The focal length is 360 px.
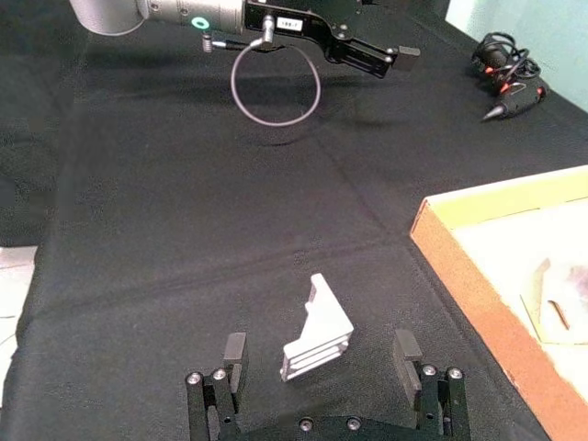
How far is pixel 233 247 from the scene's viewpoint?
0.269 metres

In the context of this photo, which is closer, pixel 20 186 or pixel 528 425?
pixel 528 425

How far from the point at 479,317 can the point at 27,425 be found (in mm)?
262

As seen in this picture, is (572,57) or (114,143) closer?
(114,143)

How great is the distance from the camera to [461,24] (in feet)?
3.157

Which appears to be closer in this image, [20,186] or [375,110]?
[375,110]

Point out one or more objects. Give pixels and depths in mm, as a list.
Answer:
- angle iron (317, 343): 187 mm

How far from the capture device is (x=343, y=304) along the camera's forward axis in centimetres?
24.2

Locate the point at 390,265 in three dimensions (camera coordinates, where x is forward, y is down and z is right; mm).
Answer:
(267, 33, 71)

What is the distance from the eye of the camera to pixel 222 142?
1.167ft

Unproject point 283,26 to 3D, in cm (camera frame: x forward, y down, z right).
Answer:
(30.0, -16.3, -0.8)

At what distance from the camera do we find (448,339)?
9.05 inches

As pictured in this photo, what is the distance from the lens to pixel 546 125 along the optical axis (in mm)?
422

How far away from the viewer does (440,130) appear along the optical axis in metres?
0.399

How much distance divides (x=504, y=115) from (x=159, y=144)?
0.385 m

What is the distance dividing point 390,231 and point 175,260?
16.6cm

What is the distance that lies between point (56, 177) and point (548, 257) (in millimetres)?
410

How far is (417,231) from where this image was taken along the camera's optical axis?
0.276 m
